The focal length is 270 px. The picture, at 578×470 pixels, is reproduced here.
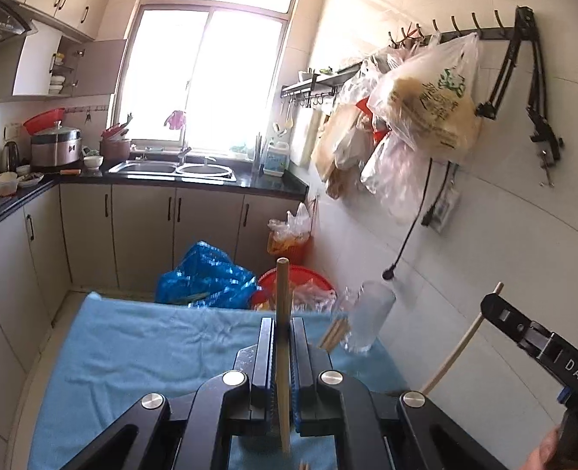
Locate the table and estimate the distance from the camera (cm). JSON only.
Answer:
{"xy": [121, 358], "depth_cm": 36.6}

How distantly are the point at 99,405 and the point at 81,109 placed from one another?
1.953 metres

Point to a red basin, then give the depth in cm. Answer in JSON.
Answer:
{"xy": [306, 277], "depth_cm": 102.7}

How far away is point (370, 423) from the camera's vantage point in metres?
0.053

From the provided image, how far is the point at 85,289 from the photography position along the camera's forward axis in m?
1.312

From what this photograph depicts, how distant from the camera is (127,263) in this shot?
1.340m

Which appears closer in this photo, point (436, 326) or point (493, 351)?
point (493, 351)

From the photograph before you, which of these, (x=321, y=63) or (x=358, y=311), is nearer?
(x=358, y=311)

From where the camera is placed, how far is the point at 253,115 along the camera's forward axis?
179.8cm

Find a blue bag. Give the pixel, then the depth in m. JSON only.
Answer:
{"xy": [203, 277], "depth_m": 0.870}

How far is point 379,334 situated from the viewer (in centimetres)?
77.0

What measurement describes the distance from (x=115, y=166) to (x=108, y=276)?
0.674 m

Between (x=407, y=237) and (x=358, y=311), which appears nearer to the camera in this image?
(x=358, y=311)

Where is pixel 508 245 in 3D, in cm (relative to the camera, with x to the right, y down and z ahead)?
(45.8, 1.0, 40.9)

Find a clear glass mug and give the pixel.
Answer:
(366, 319)

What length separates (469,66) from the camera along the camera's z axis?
0.415 metres

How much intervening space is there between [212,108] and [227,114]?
119mm

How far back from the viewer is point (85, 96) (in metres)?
1.264

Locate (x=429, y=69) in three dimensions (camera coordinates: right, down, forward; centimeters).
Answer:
(30.0, -36.0, 42.6)

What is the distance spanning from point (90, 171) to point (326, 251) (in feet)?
4.462

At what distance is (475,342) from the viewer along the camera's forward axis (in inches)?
17.60
